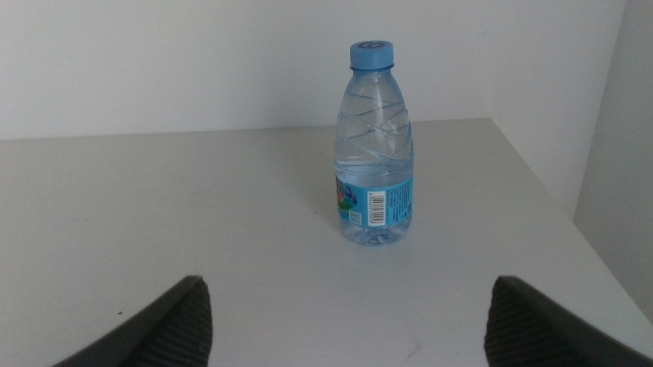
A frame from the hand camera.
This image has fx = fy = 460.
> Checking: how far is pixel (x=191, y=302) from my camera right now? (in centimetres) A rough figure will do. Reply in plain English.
It's about 10 cm away.
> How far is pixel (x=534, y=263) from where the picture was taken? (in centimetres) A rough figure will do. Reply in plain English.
Close to 37 cm.
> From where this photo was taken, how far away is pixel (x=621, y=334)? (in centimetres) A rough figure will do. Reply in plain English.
30 cm, roughly.
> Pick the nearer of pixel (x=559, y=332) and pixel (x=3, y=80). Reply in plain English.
Pixel (x=559, y=332) sits closer.
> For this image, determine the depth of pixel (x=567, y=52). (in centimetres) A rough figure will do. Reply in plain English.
About 58 cm from the camera.
